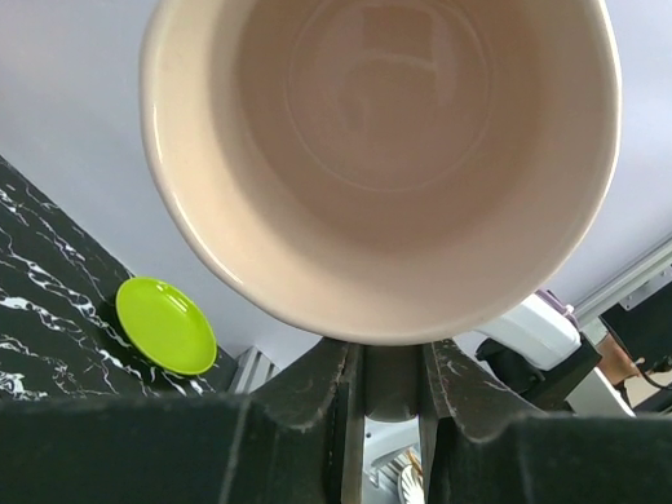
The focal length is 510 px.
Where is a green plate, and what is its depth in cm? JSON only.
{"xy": [168, 326], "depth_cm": 66.1}
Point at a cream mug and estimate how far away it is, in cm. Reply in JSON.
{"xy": [379, 126], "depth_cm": 13.2}
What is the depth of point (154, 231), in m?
0.737
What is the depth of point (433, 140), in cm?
13.3
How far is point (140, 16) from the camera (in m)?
0.643
